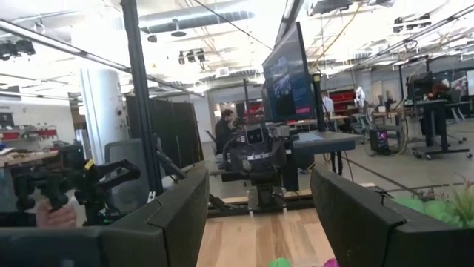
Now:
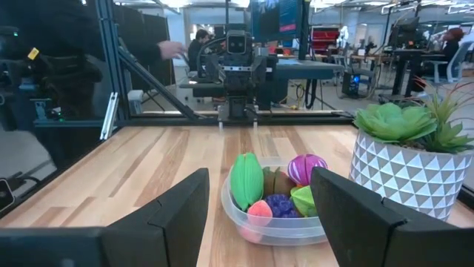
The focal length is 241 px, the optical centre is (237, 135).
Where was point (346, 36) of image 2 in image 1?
[363, 95]
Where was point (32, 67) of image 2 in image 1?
[86, 175]
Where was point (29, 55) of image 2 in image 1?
[86, 166]
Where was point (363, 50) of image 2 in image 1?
[383, 107]
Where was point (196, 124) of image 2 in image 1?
[228, 214]
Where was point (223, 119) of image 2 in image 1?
[253, 207]
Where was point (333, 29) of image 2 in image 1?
[348, 90]
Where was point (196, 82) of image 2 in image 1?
[224, 170]
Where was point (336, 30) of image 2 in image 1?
[351, 91]
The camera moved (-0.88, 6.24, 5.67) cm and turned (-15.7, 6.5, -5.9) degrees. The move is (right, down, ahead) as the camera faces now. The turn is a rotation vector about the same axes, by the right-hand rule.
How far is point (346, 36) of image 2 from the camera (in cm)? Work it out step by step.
Same point in image 1: (363, 95)
Lens distortion: small
Corrected for the turn = (363, 95) rotated by (15.7, -6.5, 5.9) degrees = (345, 39)
Parallax in y = 39 − 36 = 3 px, too small to triangulate
Depth ≈ 500.1 cm
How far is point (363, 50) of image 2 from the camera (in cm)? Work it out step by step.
Same point in image 1: (383, 107)
Lens distortion: small
Corrected for the turn = (383, 107) rotated by (15.7, -6.5, 5.9) degrees = (361, 55)
Parallax in y = 55 − 50 = 5 px, too small to triangulate
Depth ≈ 501.8 cm
